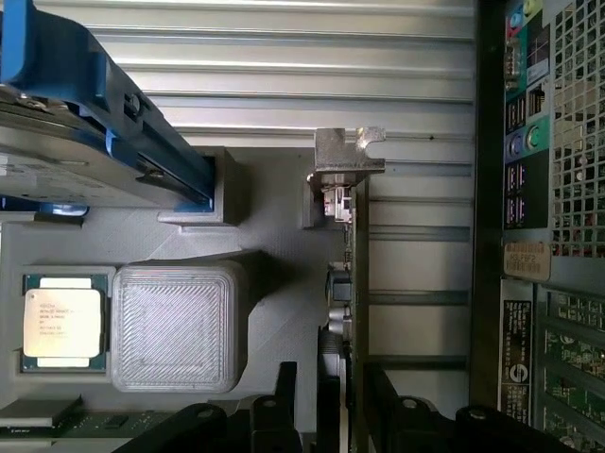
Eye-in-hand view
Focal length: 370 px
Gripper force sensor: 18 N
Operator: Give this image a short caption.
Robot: Computer parts beneath a robot gripper
Operator: How far is the hard drive at (94, 142) from the spot at pixel (308, 358)? I need it in centimeters. Roughly is fine. Reply in plain English.
Robot: Roughly 17 centimeters.
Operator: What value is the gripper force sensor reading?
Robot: The gripper force sensor reads 18 N.
Operator: Which one is more in the foreground, the hard drive at (94, 142) or the spot at pixel (157, 245)? Reply in plain English.
Robot: The hard drive at (94, 142), by the look of it.
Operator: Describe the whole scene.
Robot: Seen from above, a gray fixture on a ribbed metal surface holds computer parts, including a processor and a drive-like part with a blue frame. A circuit card with a metal bracket stands on edge near the middle, above the black gripper fingers at the bottom. The back of a computer case with colored ports and a perforated metal panel is on the right.
Operator: is the silver bracket at (348, 156) nearer to camera compared to the spot at pixel (432, 348)
Yes or no?
Robot: Yes.
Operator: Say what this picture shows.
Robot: A robot gripper is positioned over computer parts, including a processor and a circuit card standing on edge, with a computer chassis at the right.
Operator: Say how far the spot at pixel (432, 348) is from the silver bracket at (348, 156). I need it in centimeters. Roughly is fine. Reply in plain English.
Robot: 17 centimeters
